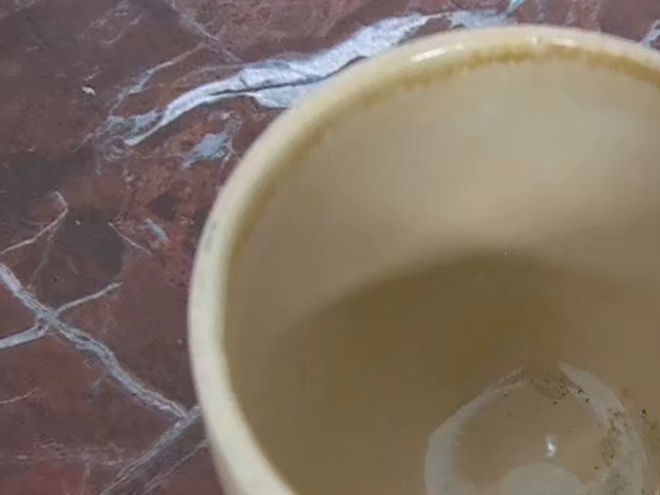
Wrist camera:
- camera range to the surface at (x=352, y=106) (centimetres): 11.1
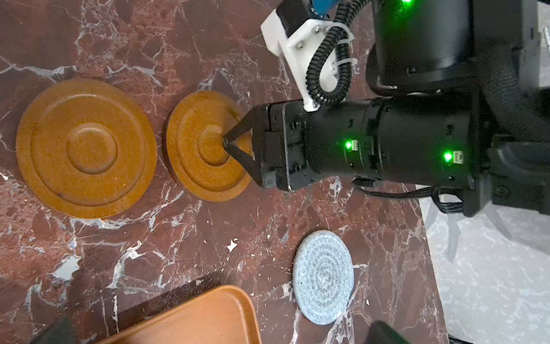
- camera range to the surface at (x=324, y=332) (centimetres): 39.7
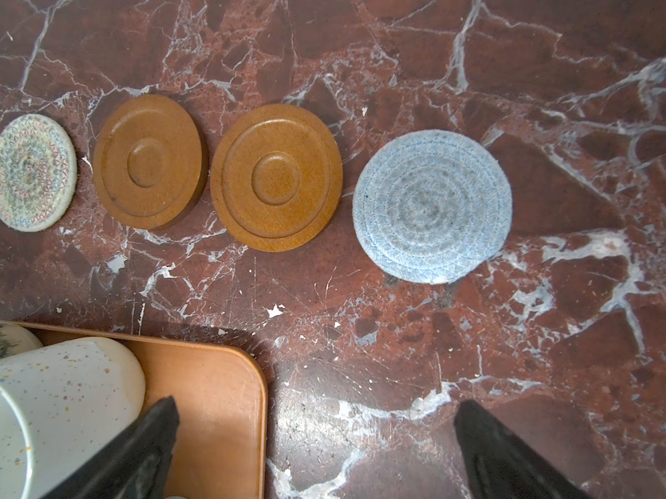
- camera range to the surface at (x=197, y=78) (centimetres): 24.1
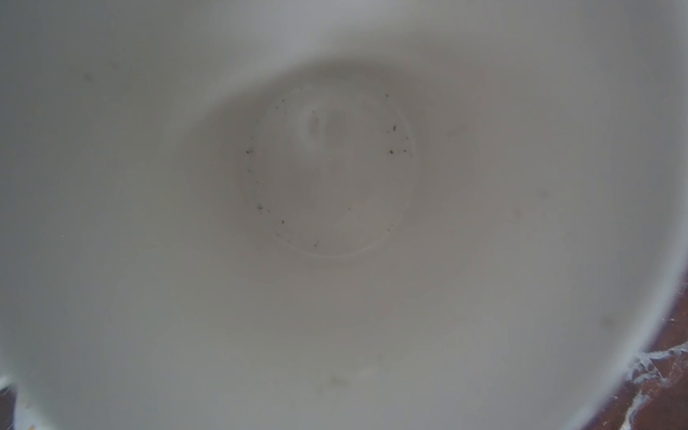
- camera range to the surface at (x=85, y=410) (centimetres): 5.1
